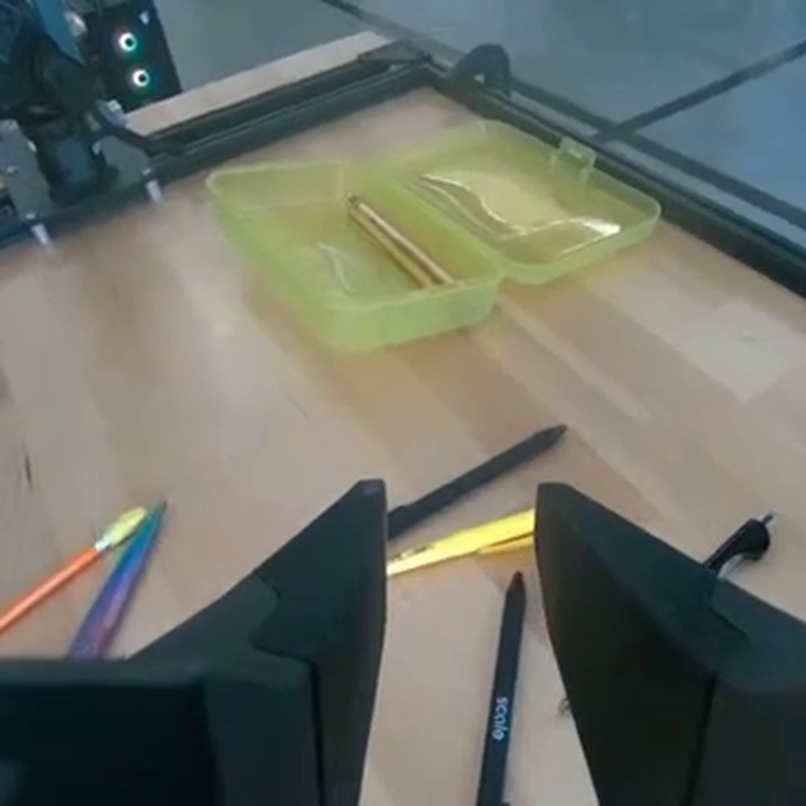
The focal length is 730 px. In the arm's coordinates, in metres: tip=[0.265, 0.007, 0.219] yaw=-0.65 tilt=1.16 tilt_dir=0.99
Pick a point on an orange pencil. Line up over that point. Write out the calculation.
Orange pencil: at (117, 533)
Where the gripper would land: below the image
Error right in the image ≈ -0.202 m
Error up in the image ≈ 0.171 m
Image right, in the arm's axes = (cos(yaw), sin(yaw)) = (cos(-0.65), sin(-0.65)) = (0.796, -0.605)
Image up, in the arm's axes = (-sin(yaw), cos(yaw)) = (0.605, 0.796)
Move = error right × image right + error up × image up = -0.202 × (0.796, -0.605) + 0.171 × (0.605, 0.796) = (-0.057, 0.258) m
New position = tip + move = (0.265, 0.007) + (-0.057, 0.258) = (0.208, 0.265) m
Length of the move = √((-0.057)² + 0.258²) = 0.264 m
Lined up to begin with (within 0.02 m)? 0.264 ≥ 0.02, so no
